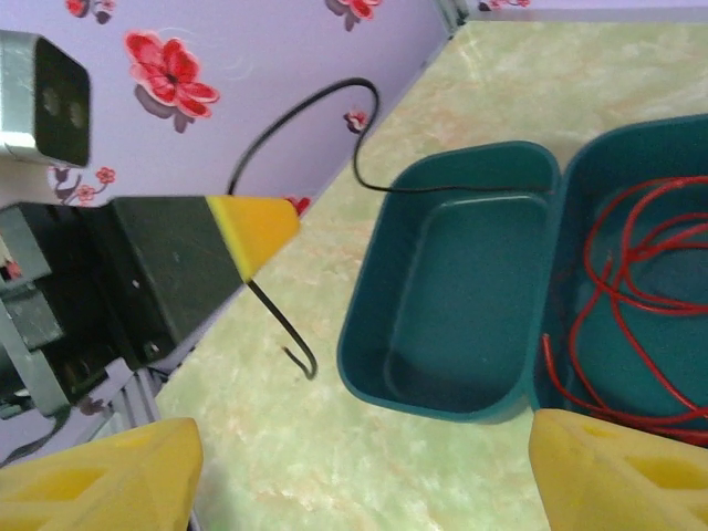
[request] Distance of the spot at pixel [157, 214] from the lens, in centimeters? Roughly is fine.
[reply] About 16 centimeters.
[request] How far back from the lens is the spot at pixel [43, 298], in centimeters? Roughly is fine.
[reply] About 13 centimeters.
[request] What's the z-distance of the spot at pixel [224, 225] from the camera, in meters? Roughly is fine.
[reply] About 0.16 meters.
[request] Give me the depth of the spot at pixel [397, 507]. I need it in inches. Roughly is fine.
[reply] About 14 inches.
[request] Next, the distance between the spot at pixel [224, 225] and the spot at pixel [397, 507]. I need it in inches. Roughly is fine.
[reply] About 11 inches.
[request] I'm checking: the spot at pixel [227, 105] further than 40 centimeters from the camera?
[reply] Yes.
